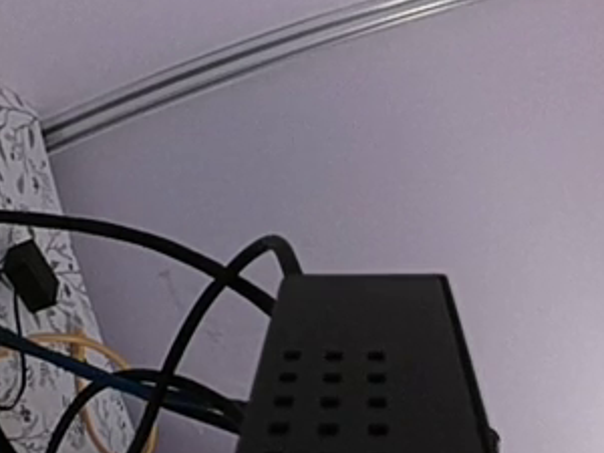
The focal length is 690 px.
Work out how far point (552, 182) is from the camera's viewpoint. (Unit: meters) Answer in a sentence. The depth of point (552, 182) is 0.786 meters.
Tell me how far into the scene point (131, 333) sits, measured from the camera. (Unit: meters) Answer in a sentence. Point (131, 333) lies at roughly 0.759 meters from the camera.
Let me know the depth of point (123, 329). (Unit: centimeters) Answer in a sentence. Point (123, 329) is at a depth of 75.9 centimeters.
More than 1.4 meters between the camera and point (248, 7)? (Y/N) N
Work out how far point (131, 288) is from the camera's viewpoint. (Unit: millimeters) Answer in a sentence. Along the camera's viewing axis, point (131, 288) is 768 millimeters out.
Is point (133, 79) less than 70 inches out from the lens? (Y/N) Y
